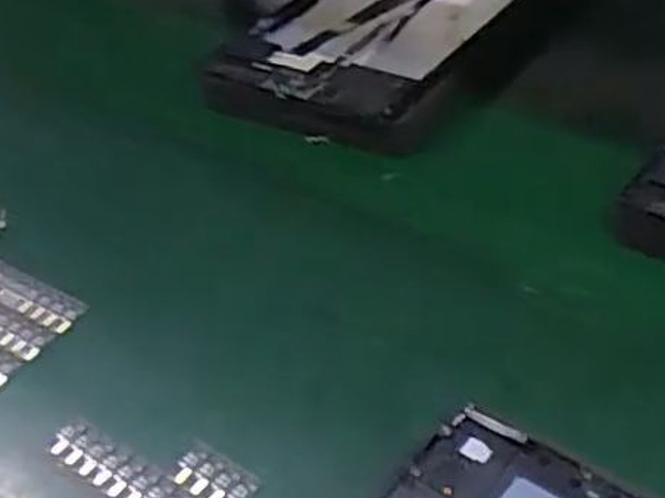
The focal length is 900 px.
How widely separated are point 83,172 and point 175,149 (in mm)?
72

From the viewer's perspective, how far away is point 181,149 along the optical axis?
583 millimetres

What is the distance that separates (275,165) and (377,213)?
0.08m

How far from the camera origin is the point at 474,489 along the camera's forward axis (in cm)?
31.2

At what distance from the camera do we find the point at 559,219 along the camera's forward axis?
17.35 inches

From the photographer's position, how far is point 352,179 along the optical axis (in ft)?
1.68

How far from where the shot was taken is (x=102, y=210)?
58.8cm

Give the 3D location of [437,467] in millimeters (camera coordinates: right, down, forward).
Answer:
(38, 80, 321)

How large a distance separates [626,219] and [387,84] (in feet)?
0.58

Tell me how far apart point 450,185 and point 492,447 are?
195 mm

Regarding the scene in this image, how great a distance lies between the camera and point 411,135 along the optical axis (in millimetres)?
501

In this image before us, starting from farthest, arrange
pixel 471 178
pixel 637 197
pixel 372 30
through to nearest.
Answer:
pixel 372 30, pixel 471 178, pixel 637 197

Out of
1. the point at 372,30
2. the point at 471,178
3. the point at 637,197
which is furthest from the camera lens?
the point at 372,30

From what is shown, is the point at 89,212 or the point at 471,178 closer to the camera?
the point at 471,178

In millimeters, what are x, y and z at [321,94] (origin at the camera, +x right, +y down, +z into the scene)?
(-4, -86, 527)

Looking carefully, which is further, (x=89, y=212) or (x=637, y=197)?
(x=89, y=212)

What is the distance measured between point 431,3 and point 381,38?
49 millimetres

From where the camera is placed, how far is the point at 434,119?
50.6cm

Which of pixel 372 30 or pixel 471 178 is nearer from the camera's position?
pixel 471 178

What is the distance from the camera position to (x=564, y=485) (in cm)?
30.4

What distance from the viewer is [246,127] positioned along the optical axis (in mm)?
560

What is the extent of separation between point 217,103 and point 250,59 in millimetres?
35

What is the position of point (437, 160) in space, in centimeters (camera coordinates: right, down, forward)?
(5.8, -4.8, 49.7)
